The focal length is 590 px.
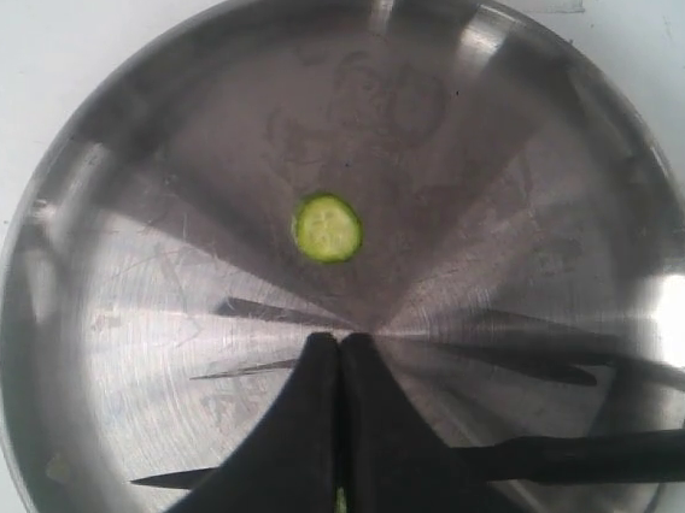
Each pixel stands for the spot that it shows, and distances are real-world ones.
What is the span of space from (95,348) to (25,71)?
4.02 inches

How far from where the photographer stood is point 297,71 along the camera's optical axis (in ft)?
0.686

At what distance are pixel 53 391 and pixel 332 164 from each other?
0.409ft

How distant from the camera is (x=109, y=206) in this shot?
8.19 inches

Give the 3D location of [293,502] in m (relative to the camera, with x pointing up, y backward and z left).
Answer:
(-0.026, -0.065, 0.005)

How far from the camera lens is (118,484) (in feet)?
0.692

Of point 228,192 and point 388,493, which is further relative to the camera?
point 228,192

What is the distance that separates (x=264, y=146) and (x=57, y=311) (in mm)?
92

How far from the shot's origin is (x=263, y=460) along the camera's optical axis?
7.5 centimetres

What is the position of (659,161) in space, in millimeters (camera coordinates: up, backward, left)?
(36, -229, -120)

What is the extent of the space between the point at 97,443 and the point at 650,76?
0.852 feet

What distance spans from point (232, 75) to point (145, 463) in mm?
138

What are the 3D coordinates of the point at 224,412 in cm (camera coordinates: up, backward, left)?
(-5.3, -20.8, 4.0)

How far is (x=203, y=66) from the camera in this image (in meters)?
0.205

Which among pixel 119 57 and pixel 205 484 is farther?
pixel 119 57

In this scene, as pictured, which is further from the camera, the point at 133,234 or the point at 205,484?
the point at 133,234

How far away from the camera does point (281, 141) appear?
0.689ft

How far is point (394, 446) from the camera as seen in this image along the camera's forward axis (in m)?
0.078

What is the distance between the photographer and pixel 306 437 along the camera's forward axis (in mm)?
80

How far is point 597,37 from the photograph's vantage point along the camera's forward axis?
9.66 inches
